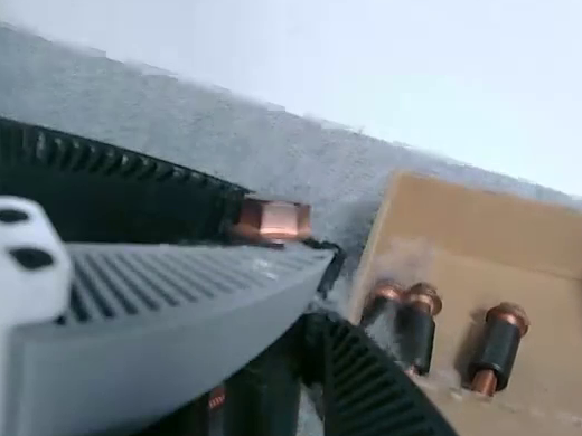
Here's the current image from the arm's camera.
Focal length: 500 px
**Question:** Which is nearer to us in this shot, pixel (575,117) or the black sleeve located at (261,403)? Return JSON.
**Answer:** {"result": "black sleeve located at (261,403)"}

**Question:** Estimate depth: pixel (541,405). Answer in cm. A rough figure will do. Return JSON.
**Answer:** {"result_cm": 23}

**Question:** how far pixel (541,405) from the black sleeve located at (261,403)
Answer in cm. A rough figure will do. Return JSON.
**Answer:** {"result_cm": 18}

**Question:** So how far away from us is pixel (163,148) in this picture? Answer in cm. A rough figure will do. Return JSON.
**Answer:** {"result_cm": 42}

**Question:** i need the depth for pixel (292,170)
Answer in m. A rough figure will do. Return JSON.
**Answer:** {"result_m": 0.41}

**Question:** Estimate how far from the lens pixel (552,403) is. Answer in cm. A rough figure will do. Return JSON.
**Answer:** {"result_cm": 23}

